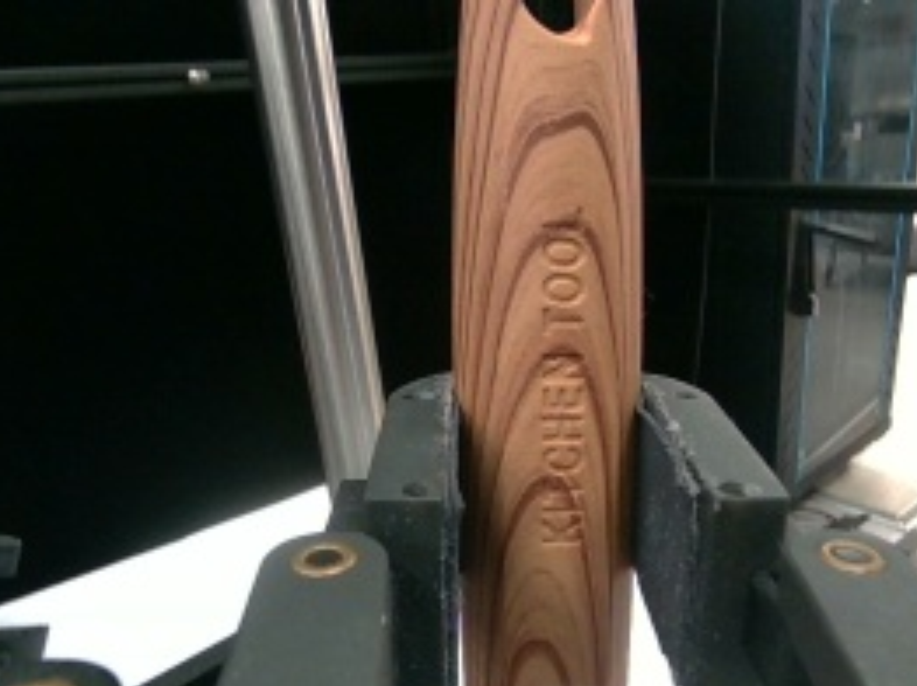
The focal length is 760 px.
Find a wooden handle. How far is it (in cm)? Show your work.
Pixel: (547, 99)
Edge pixels: (460, 406), (631, 406)
Size in pixels = 631 - 460 = 171 px
Real size ≈ 2.1 cm
Distance from the camera = focal length * real size / size in pixels = 760 * 2.1 / 171 = 9.3 cm
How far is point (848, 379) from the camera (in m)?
1.88
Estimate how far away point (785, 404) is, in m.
1.57
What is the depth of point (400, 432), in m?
0.09
